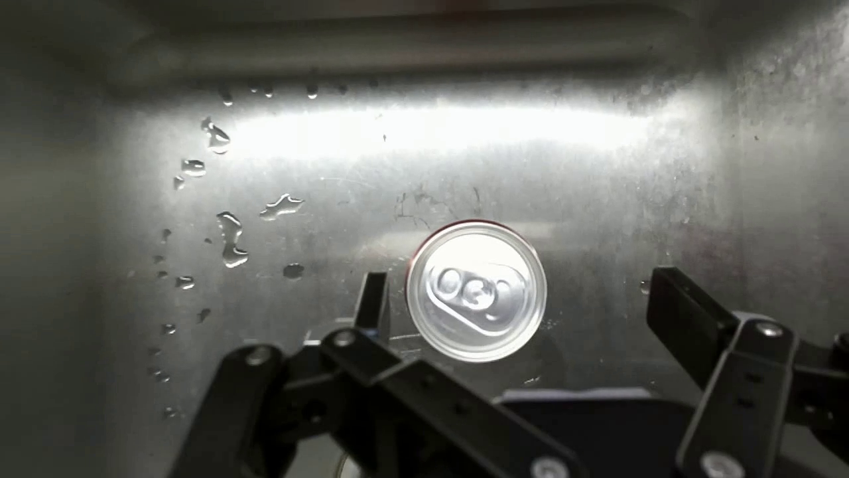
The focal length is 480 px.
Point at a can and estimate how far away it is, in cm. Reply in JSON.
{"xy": [475, 274], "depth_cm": 18.6}
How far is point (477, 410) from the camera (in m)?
0.082
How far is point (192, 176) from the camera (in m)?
0.291
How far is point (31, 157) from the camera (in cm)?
23.7
